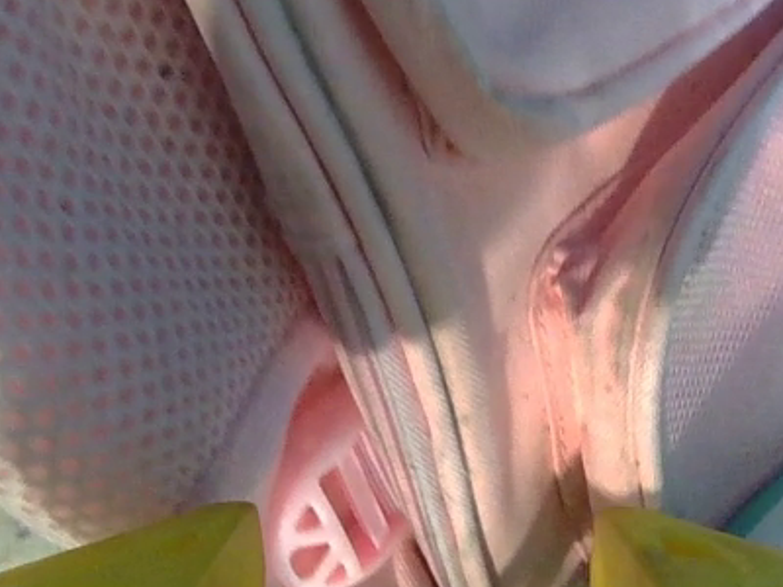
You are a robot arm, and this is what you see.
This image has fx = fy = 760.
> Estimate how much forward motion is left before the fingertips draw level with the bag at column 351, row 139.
2.7 cm.
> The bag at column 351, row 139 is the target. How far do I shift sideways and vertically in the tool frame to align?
Left: 1.0 cm / up: 4.3 cm.
